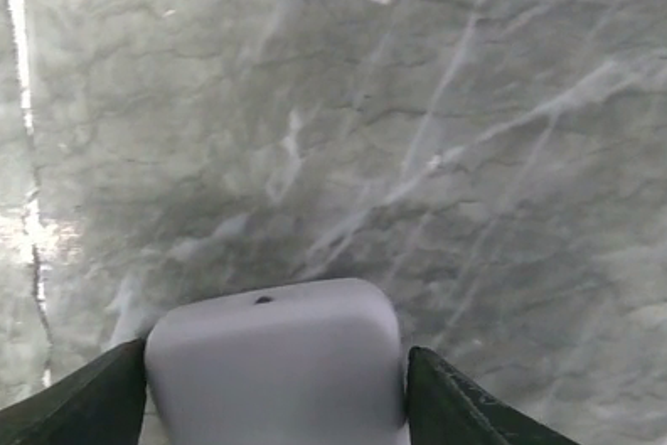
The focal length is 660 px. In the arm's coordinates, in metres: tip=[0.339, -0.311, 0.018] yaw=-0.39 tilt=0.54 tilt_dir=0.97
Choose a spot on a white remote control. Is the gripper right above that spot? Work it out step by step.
White remote control: pixel (275, 385)
Going straight down, the gripper lands at: (274, 359)
Gap right in the picture ~ -0.002 m
Gap up in the picture ~ 0.001 m
Picture right, in the arm's axes = (cos(yaw), sin(yaw)) = (cos(-0.39), sin(-0.39)) = (0.925, -0.380)
Picture up, in the arm's axes = (-sin(yaw), cos(yaw)) = (0.380, 0.925)
Move = gap right * picture right + gap up * picture up = -0.002 * (0.925, -0.380) + 0.001 * (0.380, 0.925) = (-0.001, 0.002) m
New position = tip + move = (0.339, -0.311) + (-0.001, 0.002) = (0.338, -0.309) m
Length of the move = sqrt((-0.001)**2 + 0.002**2) = 0.002 m
Lined up (within 0.02 m)? 0.002 < 0.02, so yes
